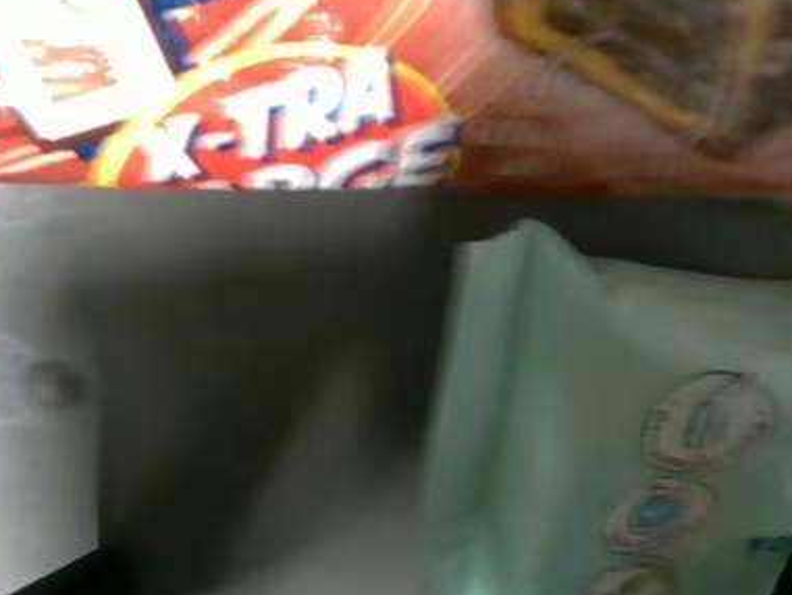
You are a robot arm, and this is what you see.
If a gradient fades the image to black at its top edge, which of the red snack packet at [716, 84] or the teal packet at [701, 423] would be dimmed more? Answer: the red snack packet
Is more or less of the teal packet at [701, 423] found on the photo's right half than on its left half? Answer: more
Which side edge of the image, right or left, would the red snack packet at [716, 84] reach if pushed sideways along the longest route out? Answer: left
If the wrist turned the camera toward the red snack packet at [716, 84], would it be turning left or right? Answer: right
